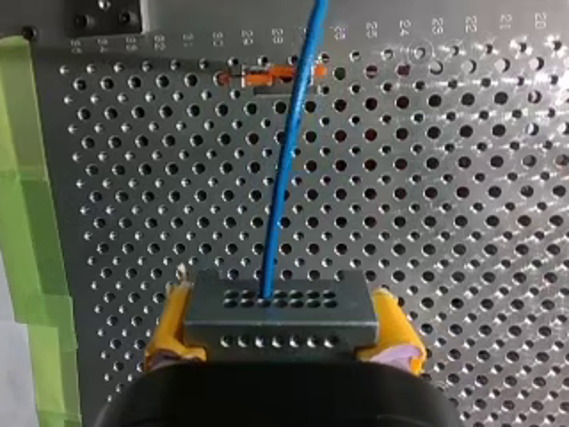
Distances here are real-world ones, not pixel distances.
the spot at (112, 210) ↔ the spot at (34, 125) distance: 8.1 cm
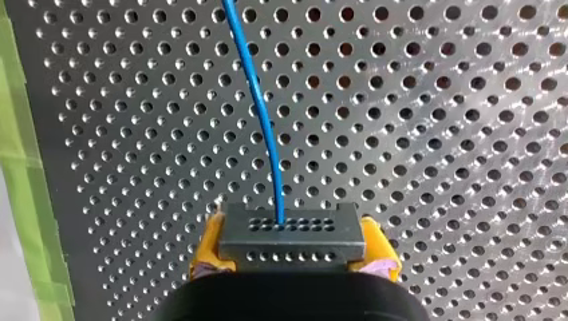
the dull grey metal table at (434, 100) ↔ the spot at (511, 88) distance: 4.4 cm
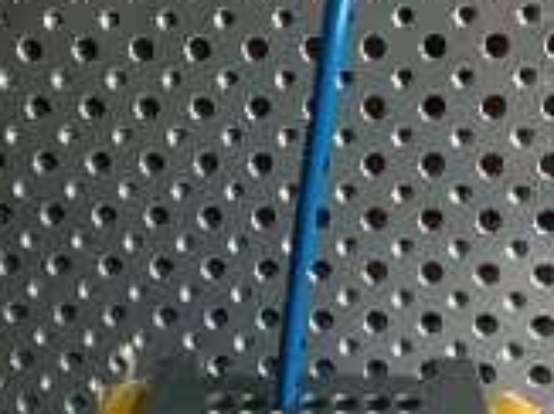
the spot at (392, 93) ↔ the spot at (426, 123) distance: 1.6 cm
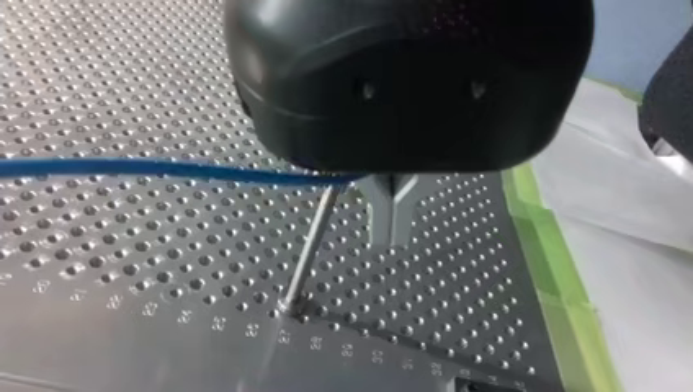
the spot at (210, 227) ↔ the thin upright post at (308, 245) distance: 9.9 cm
